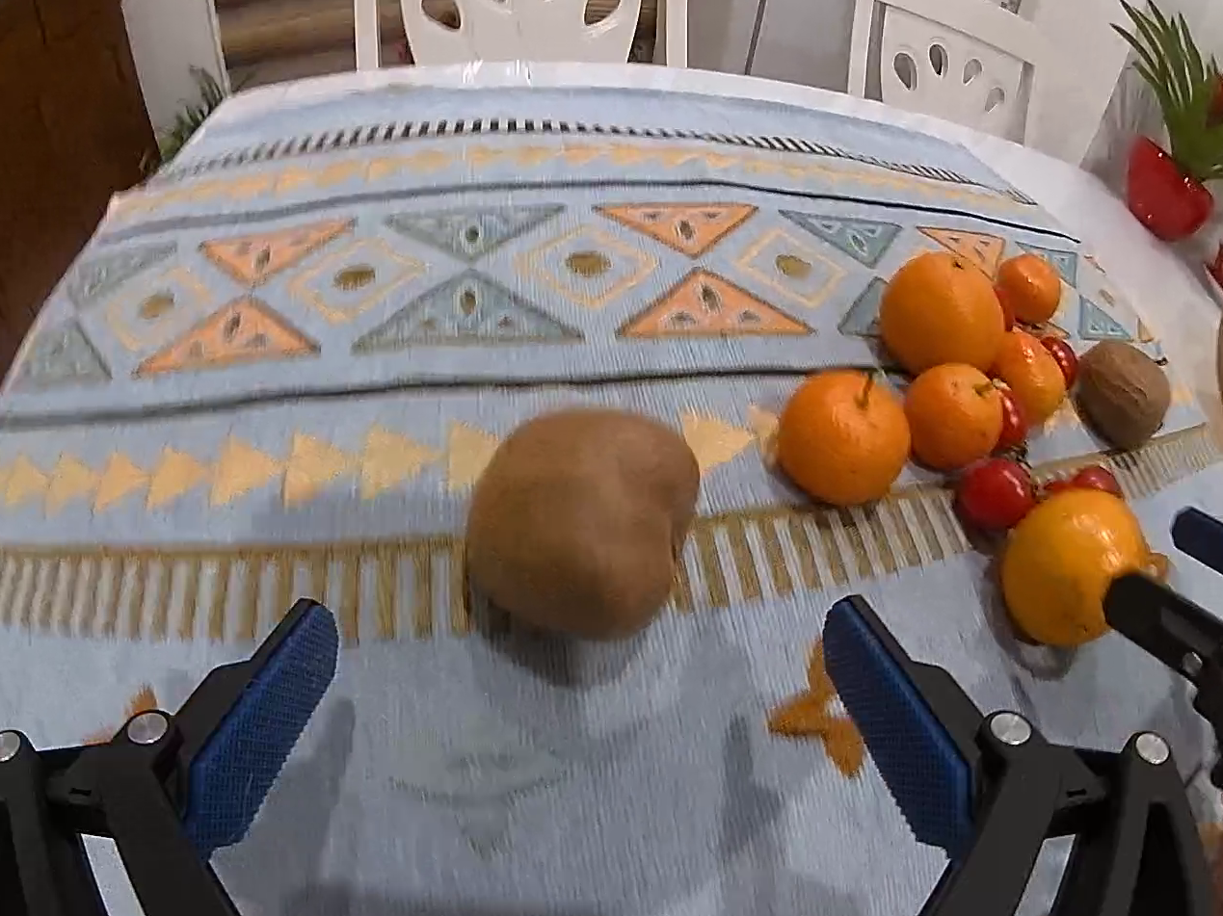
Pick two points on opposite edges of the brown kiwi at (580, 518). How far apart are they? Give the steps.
Actual size: about 5.8 cm
Edges: (551, 636), (608, 409)
Apparent size = sqrt((608 - 551)^2 + (636 - 409)^2) = 234 px
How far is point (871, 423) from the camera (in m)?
0.170
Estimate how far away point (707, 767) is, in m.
0.139
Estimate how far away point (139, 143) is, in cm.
118.4
